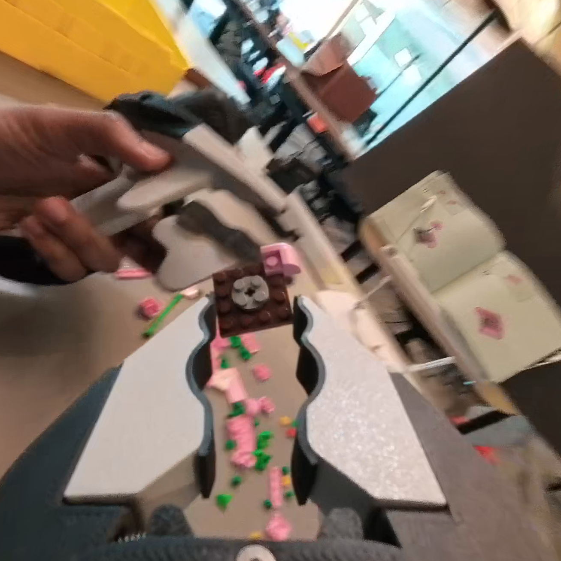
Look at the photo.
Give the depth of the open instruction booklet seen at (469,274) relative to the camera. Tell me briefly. Somewhere near 0.464m.
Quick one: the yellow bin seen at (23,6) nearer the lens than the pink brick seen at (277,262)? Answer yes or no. No
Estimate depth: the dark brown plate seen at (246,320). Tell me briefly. 0.140m.
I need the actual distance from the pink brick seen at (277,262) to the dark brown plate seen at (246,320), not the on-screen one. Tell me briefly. About 0.030m.
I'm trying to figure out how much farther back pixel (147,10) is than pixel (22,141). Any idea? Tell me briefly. Pixel (147,10) sits 0.381m further back.
